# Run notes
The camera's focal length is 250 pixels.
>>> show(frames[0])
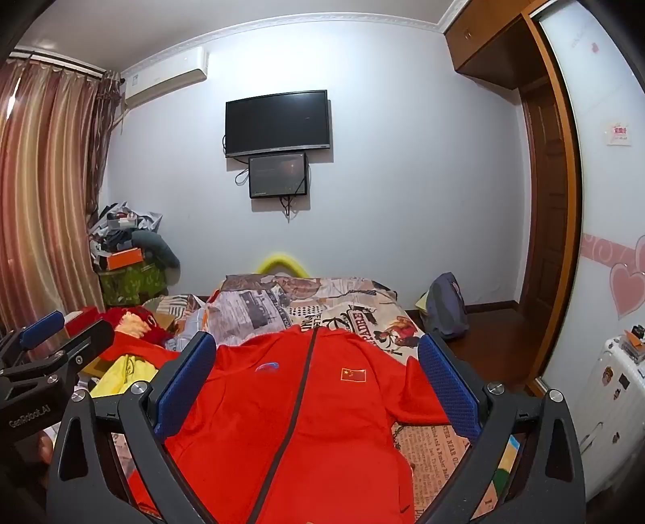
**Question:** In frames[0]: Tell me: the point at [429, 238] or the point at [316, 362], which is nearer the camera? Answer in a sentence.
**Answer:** Comparing how far the point at [429, 238] and the point at [316, 362] are from the camera, the nearer is the point at [316, 362].

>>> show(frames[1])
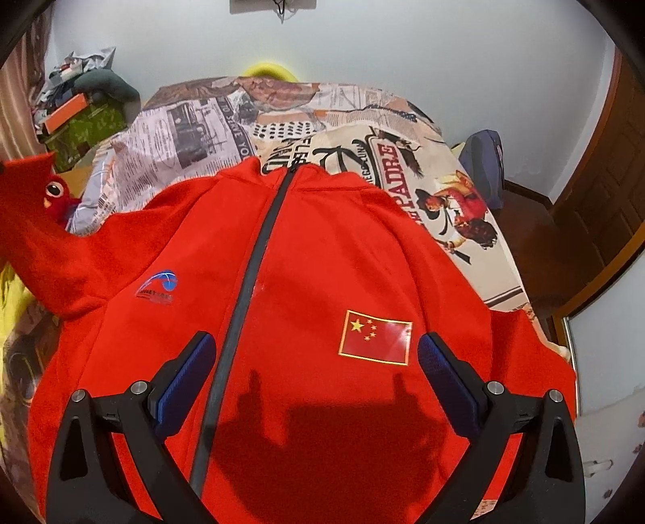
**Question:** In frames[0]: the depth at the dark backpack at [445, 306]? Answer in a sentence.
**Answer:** The range from the camera to the dark backpack at [445, 306] is 1.53 metres.

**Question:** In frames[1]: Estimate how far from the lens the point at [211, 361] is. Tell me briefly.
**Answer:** The camera depth at the point at [211, 361] is 0.10 metres.

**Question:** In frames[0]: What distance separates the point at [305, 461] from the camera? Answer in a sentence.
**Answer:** The distance between the lens and the point at [305, 461] is 0.28 metres.

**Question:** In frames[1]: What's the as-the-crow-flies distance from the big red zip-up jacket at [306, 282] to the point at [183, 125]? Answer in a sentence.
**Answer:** The real-world distance between the big red zip-up jacket at [306, 282] and the point at [183, 125] is approximately 0.42 metres.

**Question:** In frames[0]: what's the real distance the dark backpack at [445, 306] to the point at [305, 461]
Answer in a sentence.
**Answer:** Between the dark backpack at [445, 306] and the point at [305, 461], the distance is 1.55 metres.

